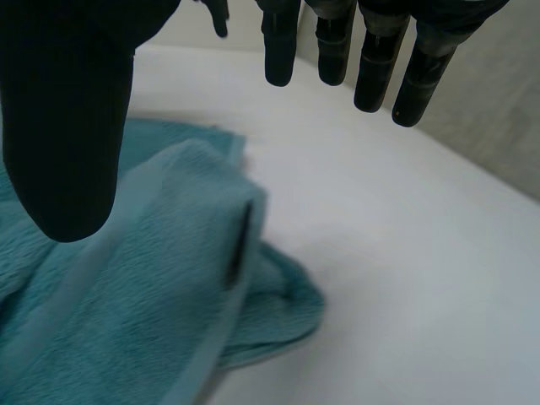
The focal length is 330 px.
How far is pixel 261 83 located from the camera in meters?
0.664
